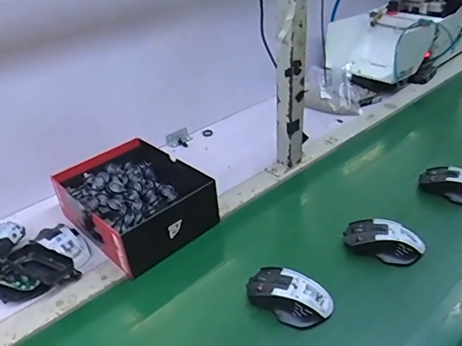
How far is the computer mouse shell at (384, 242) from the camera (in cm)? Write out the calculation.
Edges: (345, 229), (423, 254)
Real span: about 12.7 cm
Span in the image = sqrt((423 - 345)^2 + (254 - 229)^2) = 82 px
Focal length: about 420 px
Depth = focal length * real span / span in the image = 420 * 12.7 / 82 = 65.0 cm
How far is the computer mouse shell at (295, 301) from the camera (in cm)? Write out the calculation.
Edges: (251, 276), (327, 318)
Real span: about 11.9 cm
Span in the image = sqrt((327 - 251)^2 + (318 - 276)^2) = 87 px
Depth = focal length * real span / span in the image = 420 * 11.9 / 87 = 57.4 cm
